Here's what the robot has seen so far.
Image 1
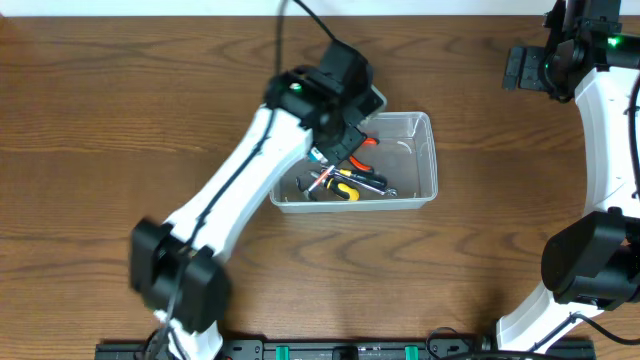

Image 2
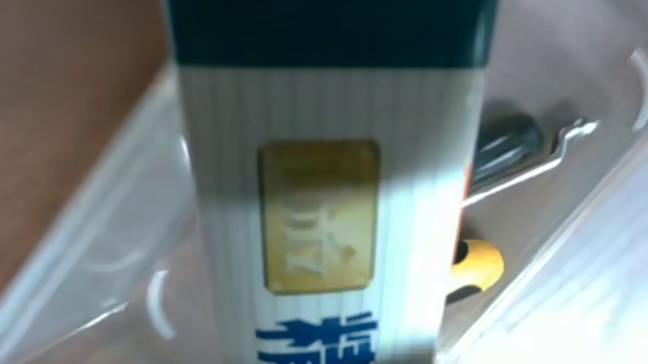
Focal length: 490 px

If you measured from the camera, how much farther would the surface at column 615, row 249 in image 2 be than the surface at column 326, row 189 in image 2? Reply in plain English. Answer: About 197 mm.
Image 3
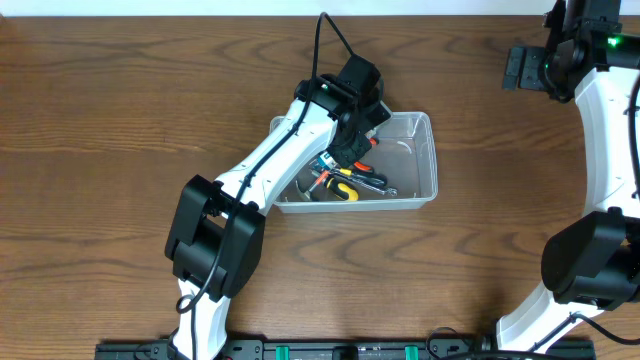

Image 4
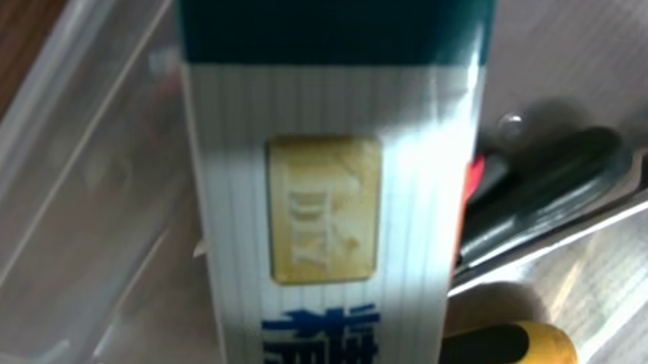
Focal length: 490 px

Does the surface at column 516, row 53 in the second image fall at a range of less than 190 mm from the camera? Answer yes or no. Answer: No.
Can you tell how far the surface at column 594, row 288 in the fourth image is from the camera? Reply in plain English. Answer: Estimated at 177 mm.
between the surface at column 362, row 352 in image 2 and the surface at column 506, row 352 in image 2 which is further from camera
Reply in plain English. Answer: It would be the surface at column 506, row 352 in image 2.
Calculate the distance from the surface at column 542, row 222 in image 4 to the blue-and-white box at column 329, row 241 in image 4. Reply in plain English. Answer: That's roughly 136 mm.
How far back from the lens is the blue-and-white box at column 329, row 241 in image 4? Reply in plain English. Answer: Looks like 52 mm.
